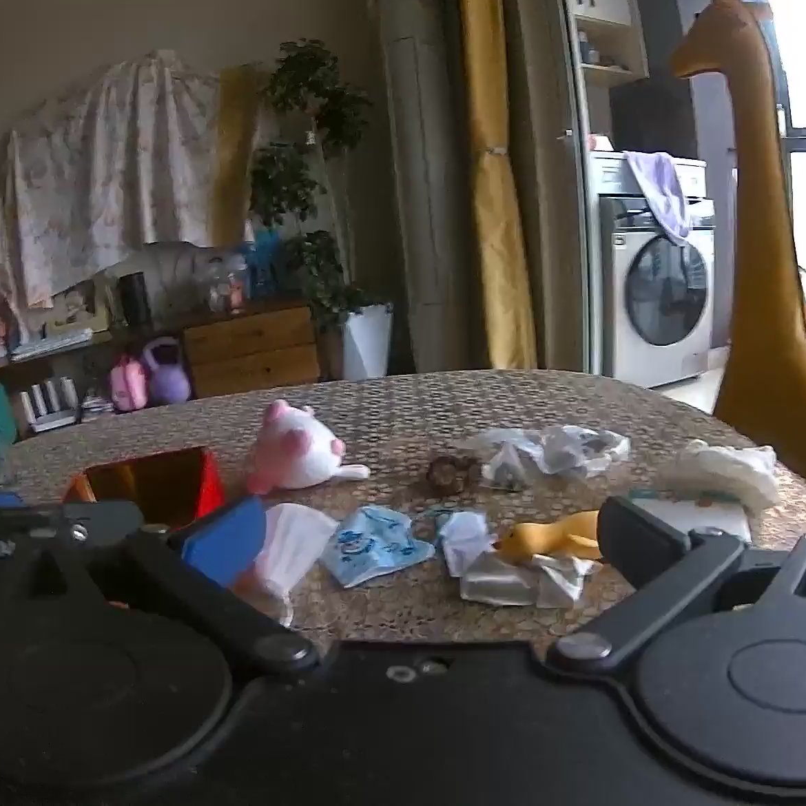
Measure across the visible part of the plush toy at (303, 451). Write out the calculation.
Actual size: about 8.9 cm
Endpoints: (297, 408), (309, 486)
Apparent size = sqrt((309 - 297)^2 + (486 - 408)^2) = 79 px
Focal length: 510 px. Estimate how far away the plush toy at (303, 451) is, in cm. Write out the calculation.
Depth = focal length * actual size / apparent size = 510 * 8.9 / 79 = 57.5 cm
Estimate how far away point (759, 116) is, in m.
0.695
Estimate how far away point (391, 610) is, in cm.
37.9
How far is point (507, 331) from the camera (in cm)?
190.4
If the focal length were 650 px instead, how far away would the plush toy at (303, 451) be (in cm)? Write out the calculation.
Depth = focal length * actual size / apparent size = 650 * 8.9 / 79 = 73.2 cm
